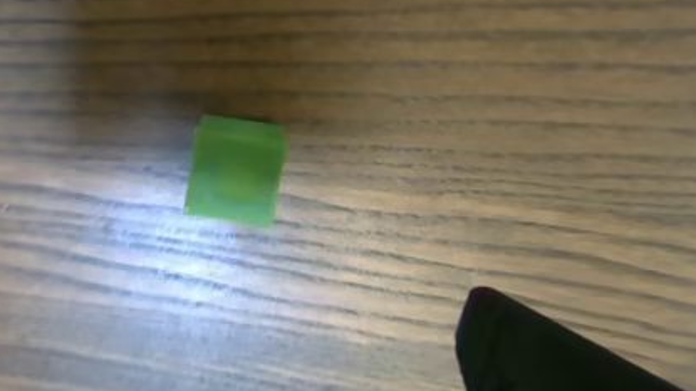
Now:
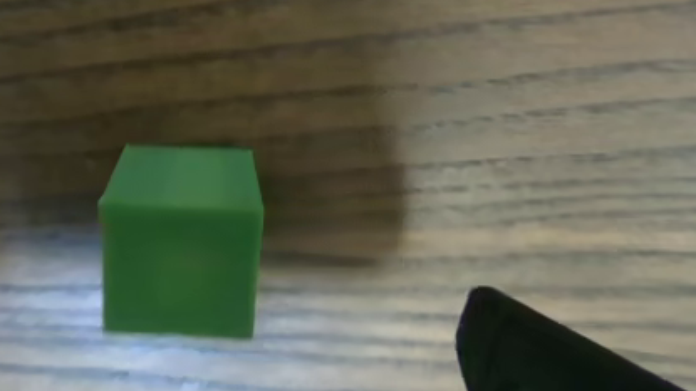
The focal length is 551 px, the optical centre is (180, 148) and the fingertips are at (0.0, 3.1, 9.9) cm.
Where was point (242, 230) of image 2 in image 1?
[273, 159]
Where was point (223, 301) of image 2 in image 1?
[257, 201]
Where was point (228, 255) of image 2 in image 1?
[263, 174]
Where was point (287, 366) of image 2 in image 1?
[287, 281]
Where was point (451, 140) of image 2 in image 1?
[404, 133]
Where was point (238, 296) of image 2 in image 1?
[266, 200]
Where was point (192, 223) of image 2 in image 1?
[246, 149]
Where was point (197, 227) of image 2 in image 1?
[248, 151]
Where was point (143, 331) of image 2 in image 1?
[209, 215]
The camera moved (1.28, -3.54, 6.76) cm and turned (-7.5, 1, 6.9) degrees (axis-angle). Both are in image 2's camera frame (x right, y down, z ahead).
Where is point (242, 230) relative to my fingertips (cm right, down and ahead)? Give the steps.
In image 1: (273, 159)
Lens distortion: small
Without the rotation = (273, 159) rotated by (7.5, -1, -6.9) degrees = (260, 76)
Shift in y = 76 - 230 = -154 px
Pixels from centre = 76 - 148 = -72 px
Depth = (focal length * move down - pixels from centre * move ahead) / shift = (551 * (-3.54) - (-72) * 6.76) / (-154) = (-1950.54 - (-486.72)) / (-154) = -1463.82 / (-154) = 9.5 cm
Right of the camera = (x - centre x) * depth / focal length = (242 - 180) * 9.5 / 551 = 1.1 cm
Down from the camera = (y - centre y) * depth / focal length = (230 - 148) * 9.5 / 551 = 1.4 cm
From the fingertips = (right, down, depth) - fingertips = (1.1, 1.4, 9.5) - (0.0, 3.1, 9.9) = (1.1, -1.7, -0.4) cm
Between the fingers? maybe
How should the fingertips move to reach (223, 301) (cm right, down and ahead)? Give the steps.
In image 1: (257, 201)
Lens distortion: small
Without the rotation = (257, 201) rotated by (7.5, -1, -6.9) degrees = (248, 120)
Shift in y = 120 - 301 = -181 px
Pixels from centre = 120 - 148 = -28 px
Depth = (focal length * move down - pixels from centre * move ahead) / shift = (551 * (-3.54) - (-28) * 6.76) / (-181) = (-1950.54 - (-189.28)) / (-181) = -1761.26 / (-181) = 9.7 cm
Right of the camera = (x - centre x) * depth / focal length = (223 - 180) * 9.7 / 551 = 0.8 cm
Down from the camera = (y - centre y) * depth / focal length = (301 - 148) * 9.7 / 551 = 2.7 cm
From the fingertips = (right, down, depth) - fingertips = (0.8, 2.7, 9.7) - (0.0, 3.1, 9.9) = (0.8, -0.4, -0.2) cm
Between the fingers? yes
